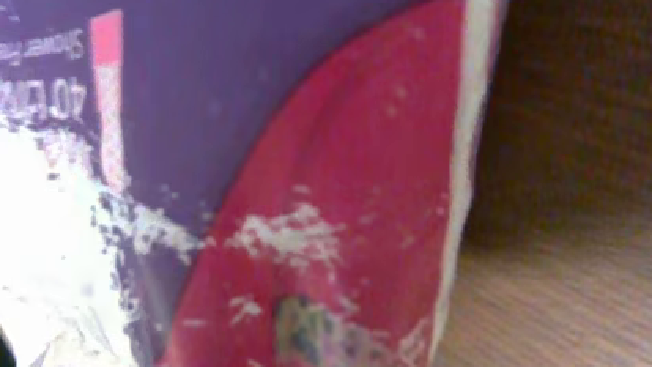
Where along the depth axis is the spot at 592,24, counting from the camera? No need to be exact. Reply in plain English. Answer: The z-distance from the camera to the spot at 592,24 is 3 in.
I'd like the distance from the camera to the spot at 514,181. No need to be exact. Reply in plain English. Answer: The distance between the lens and the spot at 514,181 is 4 in.
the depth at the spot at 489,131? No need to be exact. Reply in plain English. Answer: The camera's distance to the spot at 489,131 comes out to 4 in.
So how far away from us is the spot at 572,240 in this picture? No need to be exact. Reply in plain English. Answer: The spot at 572,240 has a depth from the camera of 4 in.
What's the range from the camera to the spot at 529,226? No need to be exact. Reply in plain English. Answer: From the look of it, the spot at 529,226 is 4 in from the camera.
